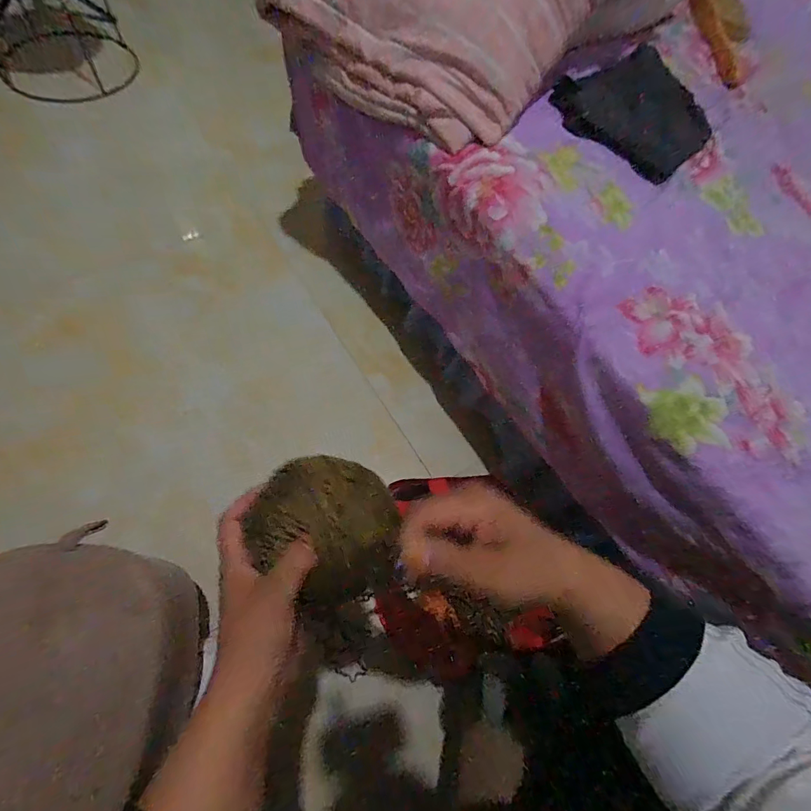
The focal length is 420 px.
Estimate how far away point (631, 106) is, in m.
0.594
